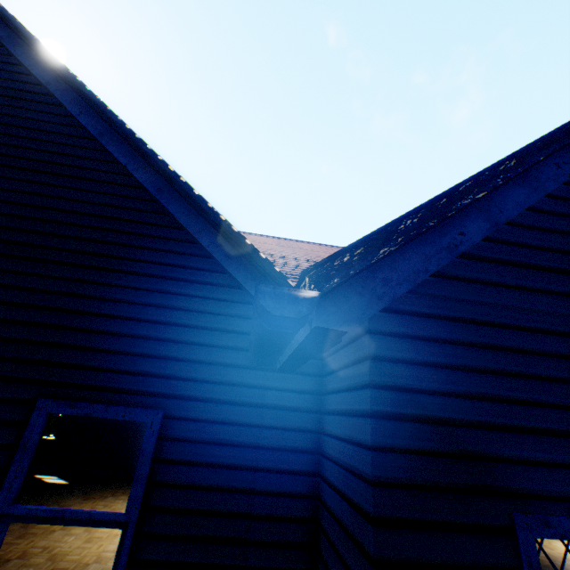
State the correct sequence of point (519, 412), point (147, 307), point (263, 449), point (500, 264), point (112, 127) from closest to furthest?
point (519, 412)
point (500, 264)
point (263, 449)
point (147, 307)
point (112, 127)

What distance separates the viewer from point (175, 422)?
253cm

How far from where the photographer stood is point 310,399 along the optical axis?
2740 mm

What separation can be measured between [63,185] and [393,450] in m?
4.17

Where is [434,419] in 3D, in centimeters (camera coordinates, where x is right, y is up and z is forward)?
(89, -81, 170)

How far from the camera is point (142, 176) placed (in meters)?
3.02

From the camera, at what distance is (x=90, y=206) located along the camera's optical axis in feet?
10.7

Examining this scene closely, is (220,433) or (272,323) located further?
(220,433)

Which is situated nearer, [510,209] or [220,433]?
[510,209]

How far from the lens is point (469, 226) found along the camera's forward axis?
1.65 meters

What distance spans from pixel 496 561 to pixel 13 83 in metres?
6.72

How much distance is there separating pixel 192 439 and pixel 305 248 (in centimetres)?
610

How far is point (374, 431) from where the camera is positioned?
163cm

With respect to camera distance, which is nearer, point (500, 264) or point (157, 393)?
point (500, 264)

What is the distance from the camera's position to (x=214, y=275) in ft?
10.2

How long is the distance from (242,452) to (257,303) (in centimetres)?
192

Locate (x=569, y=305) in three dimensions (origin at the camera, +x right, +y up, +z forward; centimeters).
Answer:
(216, -15, 216)

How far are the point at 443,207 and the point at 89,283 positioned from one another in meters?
3.19

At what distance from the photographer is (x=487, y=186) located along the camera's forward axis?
5.48ft

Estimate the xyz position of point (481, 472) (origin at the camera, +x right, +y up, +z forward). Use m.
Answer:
(1.12, -1.07, 1.62)

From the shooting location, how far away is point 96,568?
4.73 meters

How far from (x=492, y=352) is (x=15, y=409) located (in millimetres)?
3757

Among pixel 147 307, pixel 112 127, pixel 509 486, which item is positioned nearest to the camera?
pixel 509 486
